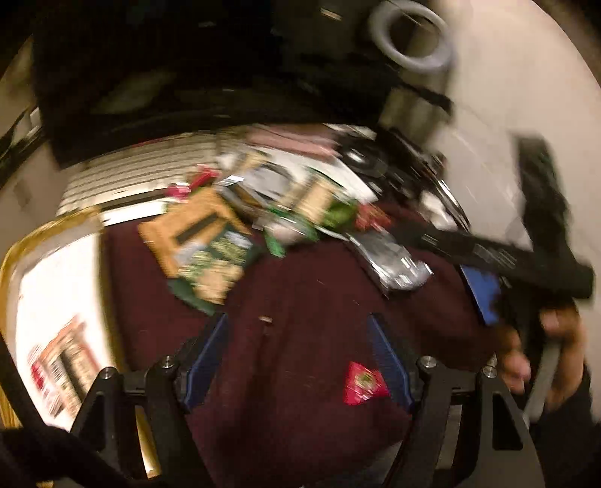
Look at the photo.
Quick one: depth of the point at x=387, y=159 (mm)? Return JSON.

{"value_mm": 377}

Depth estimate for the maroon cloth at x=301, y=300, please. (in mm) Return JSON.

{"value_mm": 214}

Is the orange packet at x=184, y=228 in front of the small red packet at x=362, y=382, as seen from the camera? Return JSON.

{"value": false}

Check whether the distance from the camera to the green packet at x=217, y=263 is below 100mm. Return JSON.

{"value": false}

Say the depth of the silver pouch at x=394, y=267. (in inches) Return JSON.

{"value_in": 9.0}

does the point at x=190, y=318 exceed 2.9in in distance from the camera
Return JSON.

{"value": true}

